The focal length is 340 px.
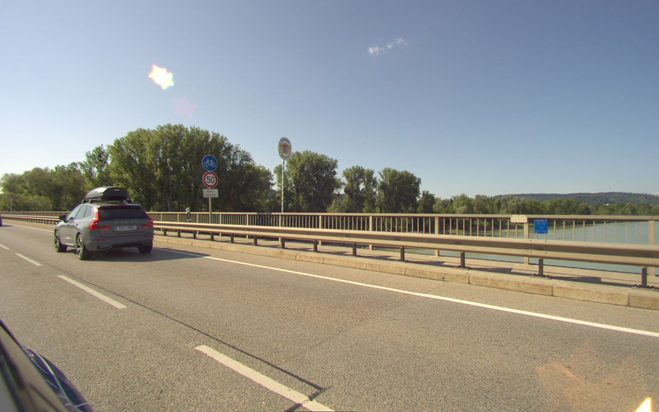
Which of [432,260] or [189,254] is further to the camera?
[189,254]

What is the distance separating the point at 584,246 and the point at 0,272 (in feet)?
38.4

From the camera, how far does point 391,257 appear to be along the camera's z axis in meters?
8.10

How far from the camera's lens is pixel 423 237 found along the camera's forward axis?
6.88 meters

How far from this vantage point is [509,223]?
7.18m

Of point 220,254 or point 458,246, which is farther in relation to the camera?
point 220,254

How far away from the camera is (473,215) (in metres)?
7.66

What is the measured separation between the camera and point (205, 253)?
10548mm

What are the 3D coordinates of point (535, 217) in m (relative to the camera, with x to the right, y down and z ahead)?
(4.27, 0.24, 6.94)

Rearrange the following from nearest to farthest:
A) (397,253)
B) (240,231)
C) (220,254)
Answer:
(397,253)
(220,254)
(240,231)

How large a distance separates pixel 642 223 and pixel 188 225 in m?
13.2

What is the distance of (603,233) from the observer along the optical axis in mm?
6115

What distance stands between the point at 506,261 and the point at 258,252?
6393 millimetres

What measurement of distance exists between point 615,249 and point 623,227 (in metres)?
1.57

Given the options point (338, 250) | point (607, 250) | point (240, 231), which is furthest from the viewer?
point (240, 231)

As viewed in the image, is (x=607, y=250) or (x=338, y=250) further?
(x=338, y=250)

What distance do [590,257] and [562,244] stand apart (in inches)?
15.2

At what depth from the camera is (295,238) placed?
373 inches

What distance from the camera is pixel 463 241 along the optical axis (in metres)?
6.43

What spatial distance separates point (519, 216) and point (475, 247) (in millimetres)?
1558

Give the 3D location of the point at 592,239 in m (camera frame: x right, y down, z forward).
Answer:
(4.85, 0.61, 6.19)

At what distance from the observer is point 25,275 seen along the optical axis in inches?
296

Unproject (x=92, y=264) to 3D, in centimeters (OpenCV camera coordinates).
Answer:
(-600, 149, 886)
